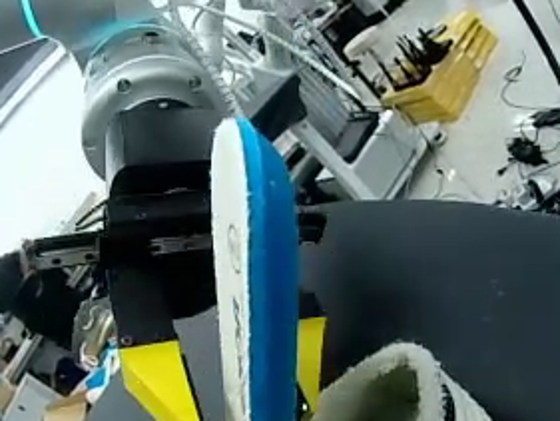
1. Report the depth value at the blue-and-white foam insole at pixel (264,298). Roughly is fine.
Its depth is about 3 in.
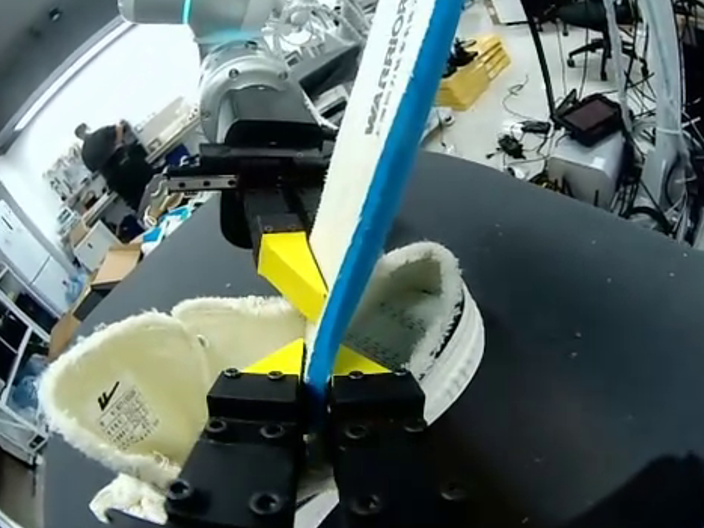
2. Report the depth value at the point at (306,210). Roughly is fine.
Its depth is about 7 in.
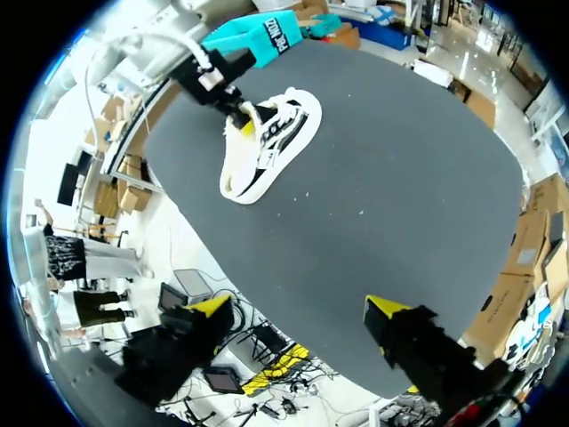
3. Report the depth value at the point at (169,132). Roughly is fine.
Its depth is about 19 in.
